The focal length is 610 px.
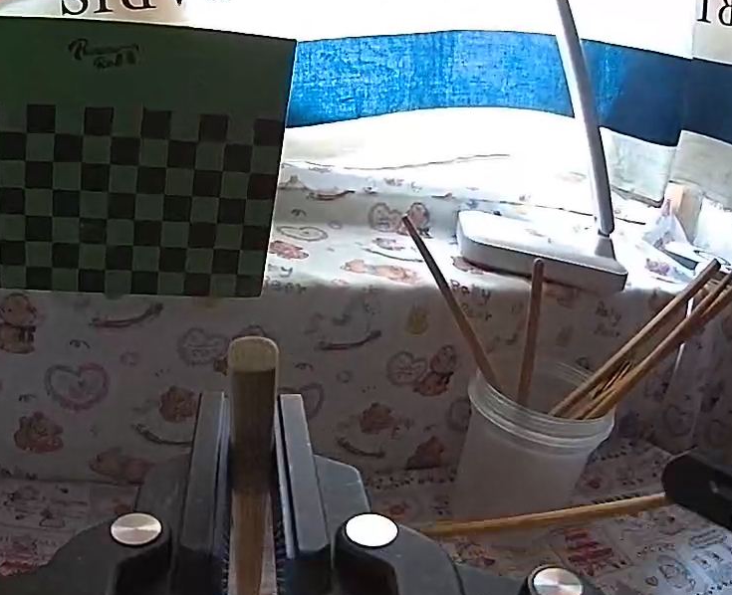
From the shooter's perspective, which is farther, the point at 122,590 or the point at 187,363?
the point at 187,363

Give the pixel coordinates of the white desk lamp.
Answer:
(543, 246)

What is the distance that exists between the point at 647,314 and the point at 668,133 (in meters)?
0.149

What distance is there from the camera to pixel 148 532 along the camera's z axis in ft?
0.243

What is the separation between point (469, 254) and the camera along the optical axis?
42.8 cm

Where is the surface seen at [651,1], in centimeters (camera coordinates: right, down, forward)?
(21.2, -19.8, 36.2)

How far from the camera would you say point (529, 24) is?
432 millimetres

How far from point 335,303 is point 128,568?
292 millimetres

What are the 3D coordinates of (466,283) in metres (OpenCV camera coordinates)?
(0.066, -0.009, 0.397)

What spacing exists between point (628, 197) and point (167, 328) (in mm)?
339

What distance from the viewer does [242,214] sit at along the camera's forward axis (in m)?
0.290

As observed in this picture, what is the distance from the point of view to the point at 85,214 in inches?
10.26

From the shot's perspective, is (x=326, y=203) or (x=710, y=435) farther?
(x=710, y=435)

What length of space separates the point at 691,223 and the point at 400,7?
421 mm

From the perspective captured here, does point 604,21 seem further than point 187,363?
Yes

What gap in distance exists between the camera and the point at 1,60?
0.707ft

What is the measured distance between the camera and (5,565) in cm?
26.3

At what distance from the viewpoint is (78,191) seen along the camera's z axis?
25.5cm

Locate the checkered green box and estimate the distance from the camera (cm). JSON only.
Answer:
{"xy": [102, 161], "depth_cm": 25.3}

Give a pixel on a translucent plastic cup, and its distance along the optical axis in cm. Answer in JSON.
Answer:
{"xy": [528, 445], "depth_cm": 33.9}
